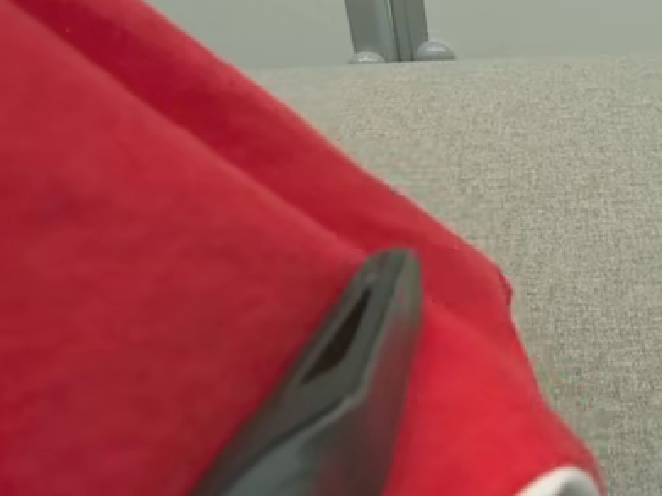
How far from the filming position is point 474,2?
0.729 meters

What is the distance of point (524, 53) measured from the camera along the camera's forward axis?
0.746 m

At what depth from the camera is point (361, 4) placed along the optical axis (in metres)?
0.744

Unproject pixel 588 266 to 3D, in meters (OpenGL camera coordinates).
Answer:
(0.086, -0.007, -0.273)

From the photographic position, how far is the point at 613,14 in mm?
702

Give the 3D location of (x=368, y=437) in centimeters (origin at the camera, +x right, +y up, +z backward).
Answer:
(0.4, -1.9, -8.6)

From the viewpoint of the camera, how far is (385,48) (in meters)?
0.763

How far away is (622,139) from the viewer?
1.102 feet

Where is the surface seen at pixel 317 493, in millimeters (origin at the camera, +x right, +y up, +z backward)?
(-1, -22, -77)

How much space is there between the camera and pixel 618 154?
32.6 cm

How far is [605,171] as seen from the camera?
1.038 ft

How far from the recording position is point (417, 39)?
0.761m
